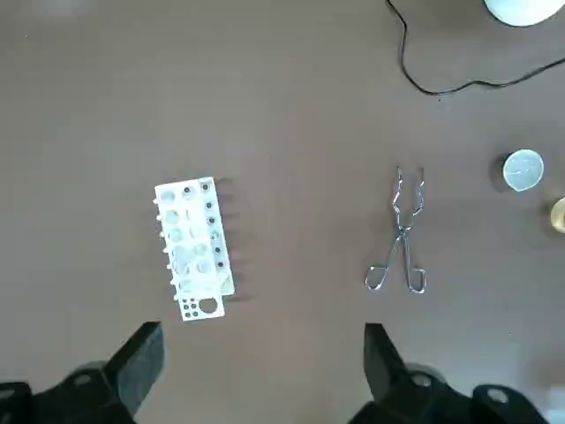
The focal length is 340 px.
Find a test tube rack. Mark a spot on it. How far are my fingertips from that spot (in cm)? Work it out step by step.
Where the fingertips would meet: at (265, 328), depth ≈ 15.6 cm
Test tube rack: at (195, 250), depth ≈ 53.9 cm
Ahead = object depth - fingertip depth = 53.9 - 15.6 = 38.3 cm
Right of the fingertips ≈ -13.1 cm
Down from the fingertips ≈ 0.2 cm
Straight-line distance = √(ahead² + right² + down²) = √(38.3² + (-13.1)² + 0.2²) = 40.5 cm
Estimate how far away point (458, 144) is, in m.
0.583
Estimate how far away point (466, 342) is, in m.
0.647
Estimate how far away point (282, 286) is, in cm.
64.1
